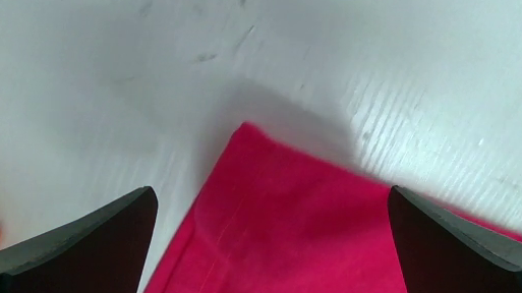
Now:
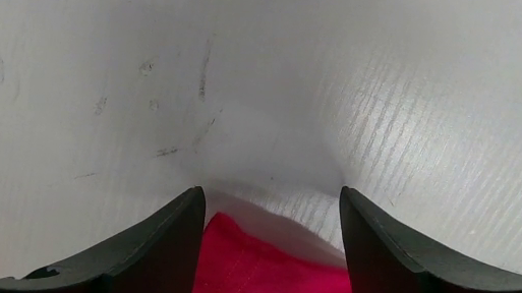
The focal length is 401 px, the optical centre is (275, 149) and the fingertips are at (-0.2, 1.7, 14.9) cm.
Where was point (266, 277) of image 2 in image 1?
[292, 178]
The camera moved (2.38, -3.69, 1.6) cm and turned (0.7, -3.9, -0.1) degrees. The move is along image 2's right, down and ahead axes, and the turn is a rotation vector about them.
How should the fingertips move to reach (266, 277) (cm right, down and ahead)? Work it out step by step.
Match in image 1: (292, 178)
Lens distortion: small
With the camera's turn undone = (292, 178) rotated by (-0.7, 3.9, 0.1) degrees = (319, 183)
Disparity in y = 183 - 277 = -94 px
Pixels from centre = 183 - 149 = 34 px
Depth = (focal length * move down - pixels from centre * move ahead) / disparity = (401 * (-3.69) - 34 * 1.6) / (-94) = (-1479.69 - 54.4) / (-94) = -1534.09 / (-94) = 16.3 cm
Right of the camera = (x - centre x) * depth / focal length = (266 - 275) * 16.3 / 401 = -0.4 cm
Down from the camera = (y - centre y) * depth / focal length = (277 - 149) * 16.3 / 401 = 5.2 cm
From the fingertips = (right, down, depth) - fingertips = (-0.4, 5.2, 16.3) - (-0.2, 1.7, 14.9) = (-0.2, 3.5, 1.4) cm
Between the fingers? no
